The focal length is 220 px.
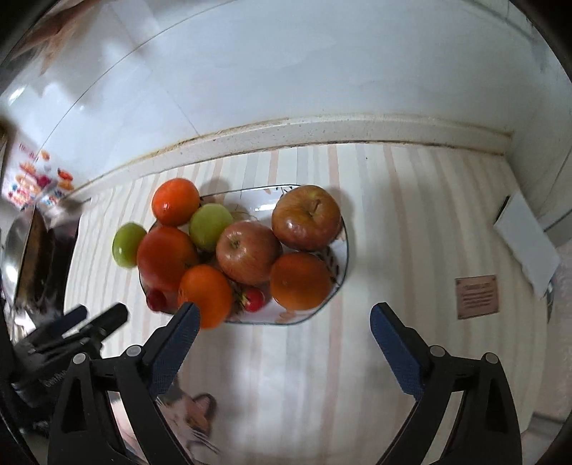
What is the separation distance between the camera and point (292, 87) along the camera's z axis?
0.228 m

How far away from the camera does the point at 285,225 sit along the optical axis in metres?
0.198

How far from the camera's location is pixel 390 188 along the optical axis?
0.257m

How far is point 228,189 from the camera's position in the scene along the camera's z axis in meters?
0.311

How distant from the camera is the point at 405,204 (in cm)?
24.5

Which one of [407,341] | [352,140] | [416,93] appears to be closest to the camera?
[407,341]

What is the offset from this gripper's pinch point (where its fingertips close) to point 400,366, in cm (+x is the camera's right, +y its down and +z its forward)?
(4.9, 1.7, -5.4)

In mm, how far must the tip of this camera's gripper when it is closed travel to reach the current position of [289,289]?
47

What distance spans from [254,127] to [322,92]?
0.112 metres

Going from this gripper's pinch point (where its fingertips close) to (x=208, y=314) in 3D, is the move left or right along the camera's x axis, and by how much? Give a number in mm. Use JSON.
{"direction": "left", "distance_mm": 69}

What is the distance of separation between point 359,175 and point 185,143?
0.277 metres

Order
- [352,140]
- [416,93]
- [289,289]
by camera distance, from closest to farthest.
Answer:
1. [289,289]
2. [416,93]
3. [352,140]

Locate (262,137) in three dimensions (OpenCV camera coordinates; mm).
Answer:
(-32, -156, 302)

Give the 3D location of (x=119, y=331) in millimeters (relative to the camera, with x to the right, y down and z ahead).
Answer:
(-276, 148, 270)

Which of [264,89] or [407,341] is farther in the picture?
[264,89]

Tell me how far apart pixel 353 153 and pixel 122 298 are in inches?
17.00

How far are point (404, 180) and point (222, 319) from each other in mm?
275

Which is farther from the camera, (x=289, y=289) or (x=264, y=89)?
(x=264, y=89)

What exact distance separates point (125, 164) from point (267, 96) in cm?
32.8

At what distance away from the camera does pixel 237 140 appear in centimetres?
30.7

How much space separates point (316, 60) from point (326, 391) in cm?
36.5

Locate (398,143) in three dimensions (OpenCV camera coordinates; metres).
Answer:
(0.172, -0.150, 0.278)

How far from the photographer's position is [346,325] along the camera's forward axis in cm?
21.4

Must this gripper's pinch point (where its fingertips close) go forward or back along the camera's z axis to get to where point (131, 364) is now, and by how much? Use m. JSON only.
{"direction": "back", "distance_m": 0.070}

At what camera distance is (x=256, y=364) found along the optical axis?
0.715ft

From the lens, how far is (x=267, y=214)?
0.269 metres

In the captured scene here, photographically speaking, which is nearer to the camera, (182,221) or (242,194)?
(182,221)
